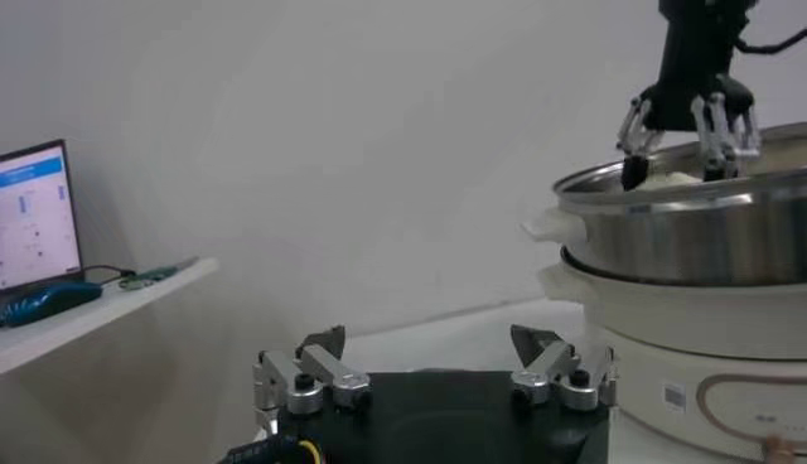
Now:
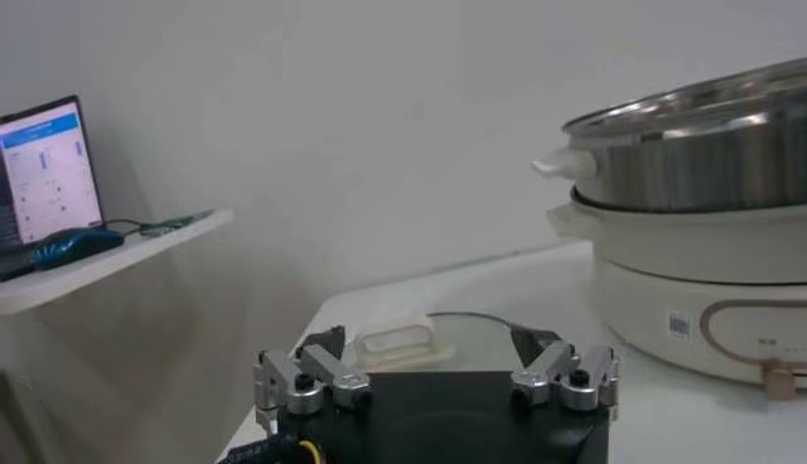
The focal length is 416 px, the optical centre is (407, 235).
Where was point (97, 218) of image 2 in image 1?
[76, 264]
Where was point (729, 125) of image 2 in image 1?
[716, 203]
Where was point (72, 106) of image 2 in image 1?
[57, 150]
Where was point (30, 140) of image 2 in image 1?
[10, 184]
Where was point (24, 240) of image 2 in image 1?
out of view
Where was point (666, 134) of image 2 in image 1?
[654, 207]
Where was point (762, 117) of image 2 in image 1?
[748, 198]
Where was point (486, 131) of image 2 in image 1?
[474, 182]
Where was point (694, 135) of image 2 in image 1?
[682, 210]
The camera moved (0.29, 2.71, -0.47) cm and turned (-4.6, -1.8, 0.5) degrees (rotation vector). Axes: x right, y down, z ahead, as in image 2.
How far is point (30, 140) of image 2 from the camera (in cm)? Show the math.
In image 1: (10, 184)
Lens distortion: small
With the camera's turn undone = (10, 184) rotated by (4.6, 1.8, -0.5) degrees = (29, 155)
Shift in y = 155 - 140 = 15 px
Pixels from centre = 155 - 235 = -80 px
Depth = (focal length × move down - pixels from centre × move ahead) / shift = (416 × 2.71 - (-80) × (-0.47)) / 15 = (1127.36 - 37.6) / 15 = 1089.76 / 15 = 72.7 cm
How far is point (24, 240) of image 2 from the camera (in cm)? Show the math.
In image 1: out of view, so can't triangulate
Depth ≈ 73.2 cm
